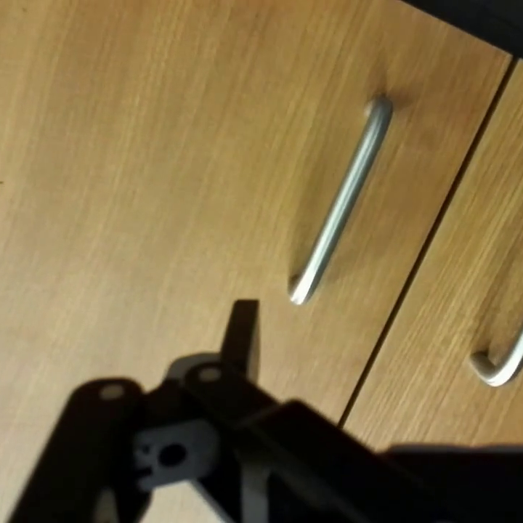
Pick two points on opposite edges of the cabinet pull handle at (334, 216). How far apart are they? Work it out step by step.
Actual span ≈ 10.1 cm
Edges: (297, 304), (387, 96)
Apparent span = √((387 − 297)² + (304 − 96)²) = 227 px
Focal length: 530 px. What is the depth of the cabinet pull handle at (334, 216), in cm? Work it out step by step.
Distance = focal length × actual span ÷ apparent span = 530 × 10.1 ÷ 227 = 23.6 cm
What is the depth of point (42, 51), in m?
0.243
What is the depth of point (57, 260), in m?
0.261
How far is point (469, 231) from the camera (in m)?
0.269
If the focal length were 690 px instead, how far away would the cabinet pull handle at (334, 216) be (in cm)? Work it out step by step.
Distance = focal length × actual span ÷ apparent span = 690 × 10.1 ÷ 227 = 30.7 cm
